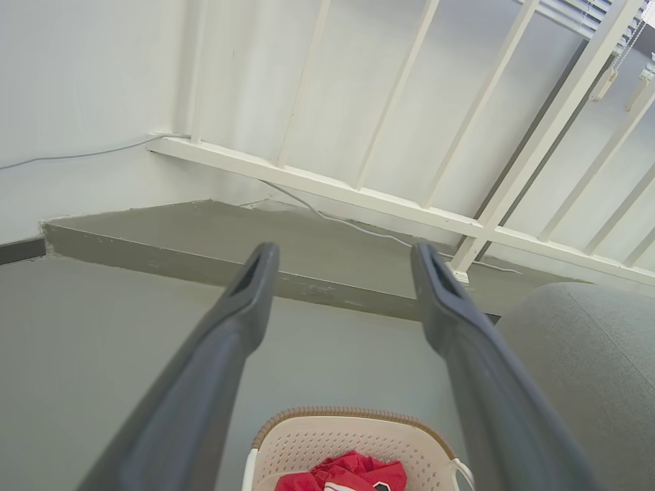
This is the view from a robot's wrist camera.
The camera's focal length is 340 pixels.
Identify whichever of the spot at (446, 243) and the spot at (172, 281) lies farther from the camera. the spot at (446, 243)
Work out which of the spot at (61, 163) and the spot at (282, 36) is closer to the camera. the spot at (61, 163)
Which one is more distant from the lens: the spot at (254, 102) or the spot at (415, 410)? the spot at (254, 102)
Camera-to-spot at (527, 67) range? No need to be exact. 0.90 metres
How much distance lies between the spot at (172, 281) and the spot at (282, 36), point to point? No need to be exact. 0.62 metres
Judging from the image, how far is the spot at (527, 67) from the spot at (61, 163)? No need to be exact. 1.14 metres
